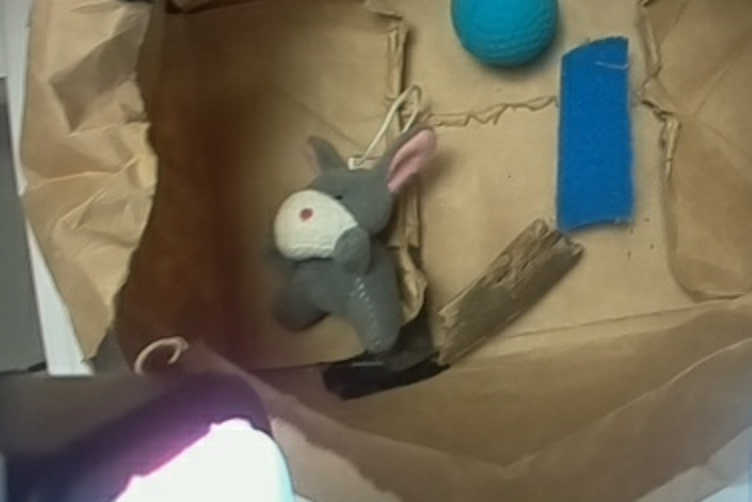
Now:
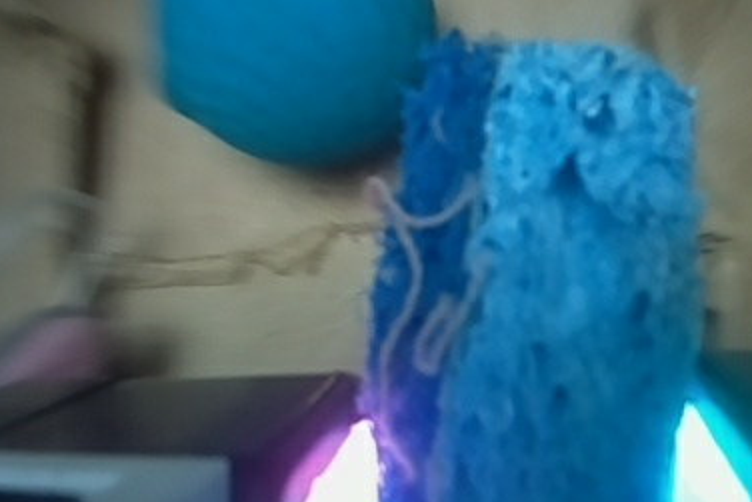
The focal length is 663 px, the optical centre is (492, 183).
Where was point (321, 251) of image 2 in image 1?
[499, 113]
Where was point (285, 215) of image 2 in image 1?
[485, 98]
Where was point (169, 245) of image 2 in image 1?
[437, 109]
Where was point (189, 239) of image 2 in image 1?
[445, 106]
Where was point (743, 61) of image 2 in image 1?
[685, 39]
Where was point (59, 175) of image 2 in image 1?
[393, 78]
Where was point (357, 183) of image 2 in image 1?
[516, 85]
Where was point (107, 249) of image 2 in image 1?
[411, 109]
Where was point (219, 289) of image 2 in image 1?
[458, 127]
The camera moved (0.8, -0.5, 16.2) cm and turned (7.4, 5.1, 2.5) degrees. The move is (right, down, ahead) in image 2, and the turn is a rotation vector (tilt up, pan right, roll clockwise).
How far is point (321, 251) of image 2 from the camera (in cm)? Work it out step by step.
Same point in image 1: (499, 113)
Lens distortion: small
Without the rotation = (499, 113) rotated by (-7.4, -5.1, -2.5) degrees = (439, 200)
Shift in x = 439 - 321 = 118 px
Pixels from centre = 439 - 492 = -53 px
Depth = (focal length * move right - pixels from centre * move ahead) / shift = (663 * 0.8 - (-53) * 16.2) / 118 = (530.4 - (-858.6)) / 118 = 1389 / 118 = 11.8 cm
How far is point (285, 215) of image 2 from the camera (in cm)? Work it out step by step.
Same point in image 1: (485, 98)
Lens distortion: small
Without the rotation = (485, 98) rotated by (-7.4, -5.1, -2.5) degrees = (424, 186)
Shift in x = 424 - 285 = 139 px
Pixels from centre = 424 - 492 = -68 px
Depth = (focal length * move right - pixels from centre * move ahead) / shift = (663 * 0.8 - (-68) * 16.2) / 139 = (530.4 - (-1101.6)) / 139 = 1632 / 139 = 11.7 cm
